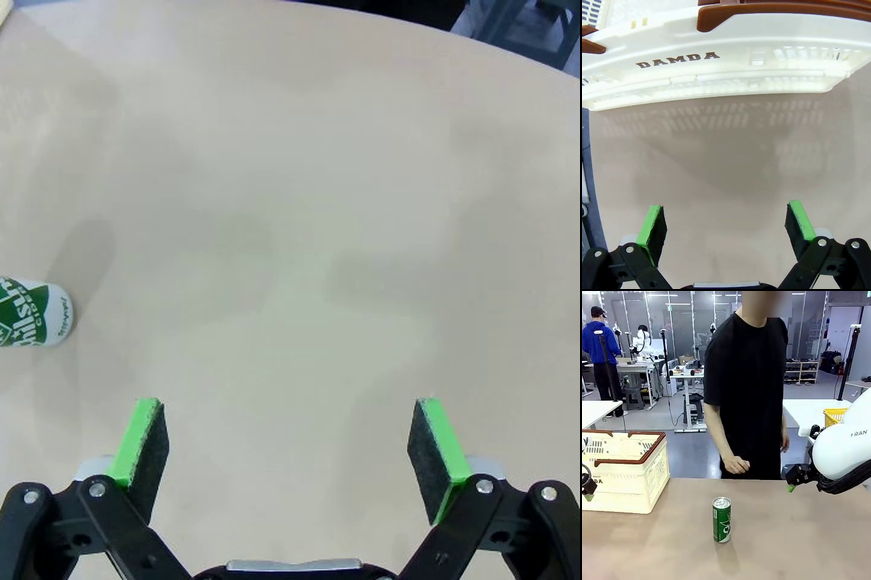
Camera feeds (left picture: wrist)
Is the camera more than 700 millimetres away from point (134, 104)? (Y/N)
N.

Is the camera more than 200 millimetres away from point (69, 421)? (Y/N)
Y.

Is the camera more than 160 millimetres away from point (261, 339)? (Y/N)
Y.

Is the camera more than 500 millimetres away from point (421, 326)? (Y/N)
N.

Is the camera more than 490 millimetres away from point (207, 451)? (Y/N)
N.

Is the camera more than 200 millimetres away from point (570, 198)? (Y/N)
Y.

